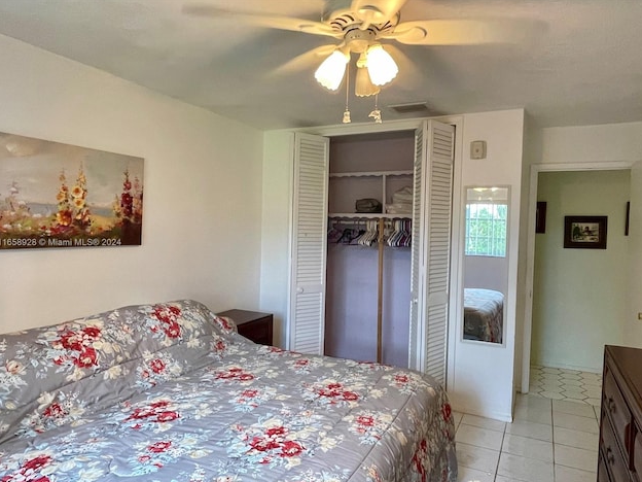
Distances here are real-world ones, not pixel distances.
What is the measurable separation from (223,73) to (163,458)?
2.02 metres

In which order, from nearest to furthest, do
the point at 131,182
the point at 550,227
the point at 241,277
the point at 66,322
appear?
the point at 66,322 → the point at 131,182 → the point at 241,277 → the point at 550,227

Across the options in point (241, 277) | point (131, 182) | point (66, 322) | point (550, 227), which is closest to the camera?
point (66, 322)

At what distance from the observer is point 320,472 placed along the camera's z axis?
4.46 feet

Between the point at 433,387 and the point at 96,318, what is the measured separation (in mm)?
1780

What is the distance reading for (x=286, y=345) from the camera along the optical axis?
3758mm

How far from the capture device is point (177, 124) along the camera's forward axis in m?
3.10

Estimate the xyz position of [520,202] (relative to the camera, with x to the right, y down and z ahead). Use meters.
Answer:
(1.46, -0.28, 3.17)

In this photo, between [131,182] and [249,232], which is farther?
[249,232]

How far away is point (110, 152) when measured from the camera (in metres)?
2.60

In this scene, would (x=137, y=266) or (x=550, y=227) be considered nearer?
(x=137, y=266)

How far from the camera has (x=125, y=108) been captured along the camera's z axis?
270 centimetres

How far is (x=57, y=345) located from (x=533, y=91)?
2964 mm

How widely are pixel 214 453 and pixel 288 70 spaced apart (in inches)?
76.0

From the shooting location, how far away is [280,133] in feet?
13.2

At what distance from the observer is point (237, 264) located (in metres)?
3.80

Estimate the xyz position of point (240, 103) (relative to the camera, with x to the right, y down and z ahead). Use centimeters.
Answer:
(-59, -100, 313)

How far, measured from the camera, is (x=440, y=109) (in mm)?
3191

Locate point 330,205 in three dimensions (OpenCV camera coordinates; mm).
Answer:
(102, -371, 4510)

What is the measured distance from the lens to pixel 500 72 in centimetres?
239

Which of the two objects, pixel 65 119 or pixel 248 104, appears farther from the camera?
pixel 248 104

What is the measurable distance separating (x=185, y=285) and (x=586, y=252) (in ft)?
12.9

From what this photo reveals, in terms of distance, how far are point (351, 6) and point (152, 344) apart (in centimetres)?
188
